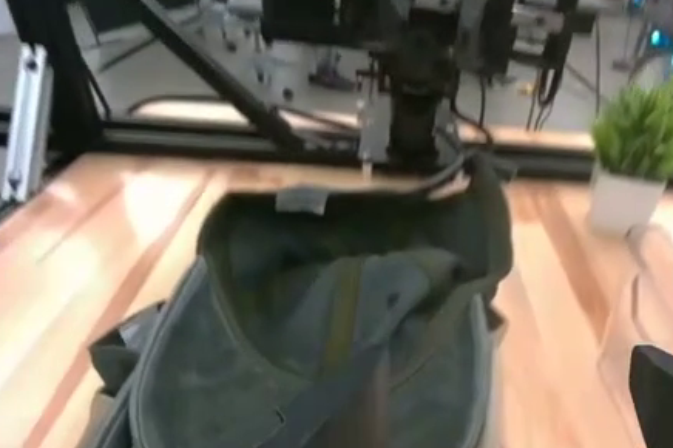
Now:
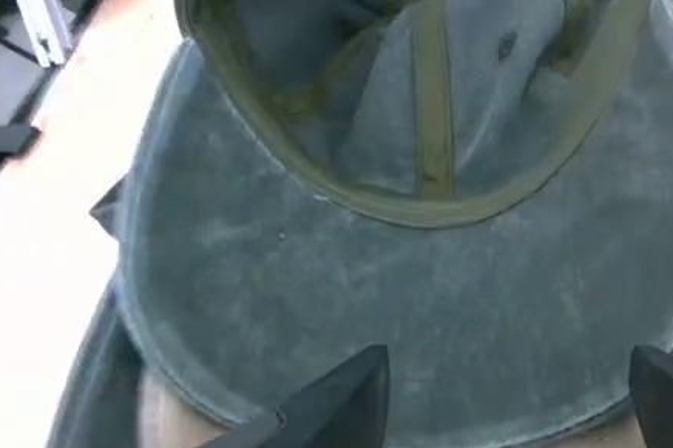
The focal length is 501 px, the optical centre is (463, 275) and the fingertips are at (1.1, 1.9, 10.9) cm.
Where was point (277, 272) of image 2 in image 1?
[223, 411]
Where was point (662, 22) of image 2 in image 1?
[474, 309]
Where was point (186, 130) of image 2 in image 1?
[188, 314]
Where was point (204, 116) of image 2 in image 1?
[200, 307]
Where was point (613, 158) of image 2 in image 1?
[437, 378]
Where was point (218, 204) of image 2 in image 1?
[196, 363]
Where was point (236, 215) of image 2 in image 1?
[205, 372]
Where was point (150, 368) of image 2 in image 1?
out of view
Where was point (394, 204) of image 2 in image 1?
[301, 381]
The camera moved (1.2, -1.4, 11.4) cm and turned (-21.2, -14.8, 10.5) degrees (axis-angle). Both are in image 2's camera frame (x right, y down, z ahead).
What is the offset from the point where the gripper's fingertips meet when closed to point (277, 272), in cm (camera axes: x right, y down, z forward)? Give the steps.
Same point in image 1: (223, 411)
Lens distortion: small
Corrected for the turn = (223, 411) rotated by (21.2, 14.8, -10.5) degrees = (383, 245)
Shift in x = 383 - 277 = 106 px
Pixels from centre = 383 - 463 = -80 px
Depth = (focal length * move right - pixels from centre * move ahead) / shift = (501 * 1.2 - (-80) * 11.4) / 106 = (601.2 - (-912)) / 106 = 1513.2 / 106 = 14.3 cm
Right of the camera = (x - centre x) * depth / focal length = (277 - 463) * 14.3 / 501 = -5.3 cm
Down from the camera = (y - centre y) * depth / focal length = (272 - 275) * 14.3 / 501 = -0.1 cm
From the fingertips = (right, down, depth) - fingertips = (-5.3, -0.1, 14.3) - (1.1, 1.9, 10.9) = (-6.4, -2.0, 3.4) cm
Between the fingers? no
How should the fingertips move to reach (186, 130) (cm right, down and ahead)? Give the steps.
Same point in image 1: (188, 314)
Lens distortion: small
Corrected for the turn = (188, 314) rotated by (21.2, 14.8, -10.5) degrees = (329, 165)
Shift in x = 329 - 186 = 143 px
Pixels from centre = 329 - 463 = -134 px
Depth = (focal length * move right - pixels from centre * move ahead) / shift = (501 * 1.2 - (-134) * 11.4) / 143 = (601.2 - (-1527.6)) / 143 = 2128.8 / 143 = 14.9 cm
Right of the camera = (x - centre x) * depth / focal length = (186 - 463) * 14.9 / 501 = -8.2 cm
Down from the camera = (y - centre y) * depth / focal length = (130 - 275) * 14.9 / 501 = -4.3 cm
From the fingertips = (right, down, depth) - fingertips = (-8.2, -4.3, 14.9) - (1.1, 1.9, 10.9) = (-9.3, -6.2, 4.0) cm
Between the fingers? no
